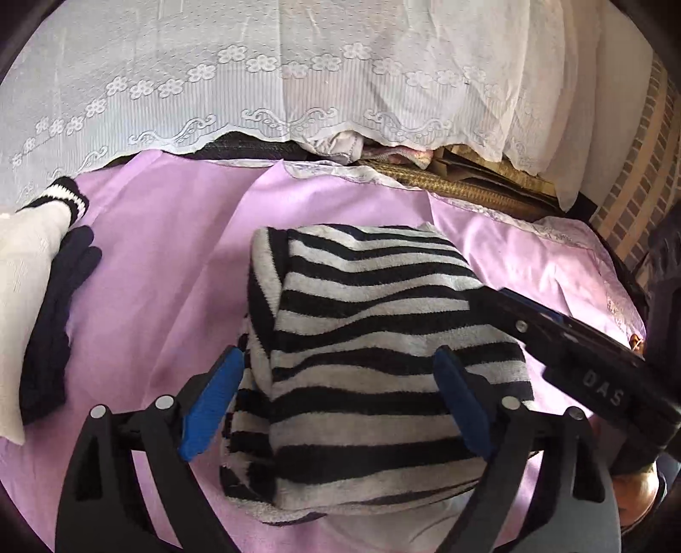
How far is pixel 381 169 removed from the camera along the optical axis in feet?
1.555

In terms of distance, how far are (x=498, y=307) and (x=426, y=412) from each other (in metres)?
0.064

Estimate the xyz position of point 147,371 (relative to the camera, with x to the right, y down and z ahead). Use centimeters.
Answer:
(-13.3, 6.4, 13.9)

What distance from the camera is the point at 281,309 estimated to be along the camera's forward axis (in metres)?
0.152

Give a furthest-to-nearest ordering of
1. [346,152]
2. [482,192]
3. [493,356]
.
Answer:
[482,192], [346,152], [493,356]

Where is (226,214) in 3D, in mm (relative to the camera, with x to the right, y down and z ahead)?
(-132, -79, 286)

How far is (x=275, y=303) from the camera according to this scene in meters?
0.154

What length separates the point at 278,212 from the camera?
29.1 cm

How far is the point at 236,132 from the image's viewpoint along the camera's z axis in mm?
408

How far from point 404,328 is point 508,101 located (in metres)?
0.532

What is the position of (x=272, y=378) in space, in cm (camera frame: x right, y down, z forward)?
(-3.3, 5.0, 12.4)

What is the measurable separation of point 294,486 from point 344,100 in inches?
20.27

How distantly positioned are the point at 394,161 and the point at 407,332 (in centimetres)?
46.2

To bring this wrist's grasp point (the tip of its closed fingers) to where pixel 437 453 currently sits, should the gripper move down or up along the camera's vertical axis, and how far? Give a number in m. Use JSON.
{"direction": "down", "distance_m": 0.040}

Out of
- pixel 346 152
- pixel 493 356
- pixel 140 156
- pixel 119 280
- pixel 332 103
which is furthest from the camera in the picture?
pixel 346 152

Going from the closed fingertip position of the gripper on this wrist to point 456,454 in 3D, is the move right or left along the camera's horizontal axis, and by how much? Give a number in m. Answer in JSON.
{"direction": "right", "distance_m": 0.052}

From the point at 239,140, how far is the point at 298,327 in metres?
0.431

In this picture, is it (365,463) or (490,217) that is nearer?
(365,463)

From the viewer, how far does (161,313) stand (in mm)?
176

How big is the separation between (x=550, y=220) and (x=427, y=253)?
25.25 inches

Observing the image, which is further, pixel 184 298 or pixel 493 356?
pixel 184 298

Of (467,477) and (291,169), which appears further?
(291,169)

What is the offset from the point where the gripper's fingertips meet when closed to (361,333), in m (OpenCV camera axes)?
(0.014, -0.005, 0.015)

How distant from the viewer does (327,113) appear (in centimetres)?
40.8

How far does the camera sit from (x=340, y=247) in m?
0.210

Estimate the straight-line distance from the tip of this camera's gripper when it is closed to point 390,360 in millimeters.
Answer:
28

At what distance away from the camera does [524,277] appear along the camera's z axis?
0.323 metres
